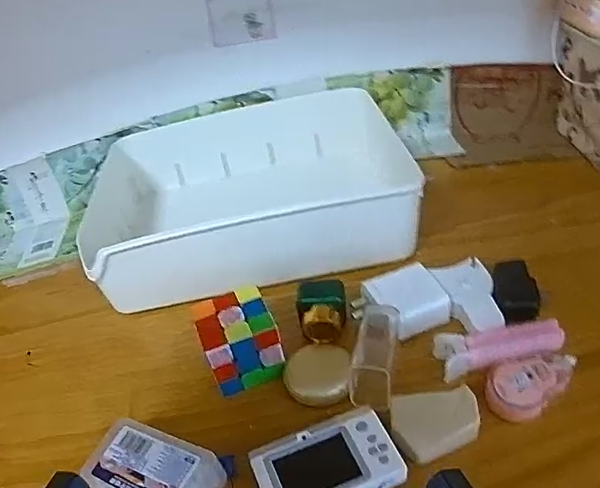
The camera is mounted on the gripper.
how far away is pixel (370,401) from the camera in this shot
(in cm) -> It's 34.9cm away.
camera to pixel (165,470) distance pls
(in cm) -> 30.2cm.
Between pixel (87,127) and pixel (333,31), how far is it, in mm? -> ~319mm
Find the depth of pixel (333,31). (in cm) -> About 57.8cm from the camera.
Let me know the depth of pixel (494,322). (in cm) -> Somewhere near 38.7cm.
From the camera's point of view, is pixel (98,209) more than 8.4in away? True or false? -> true
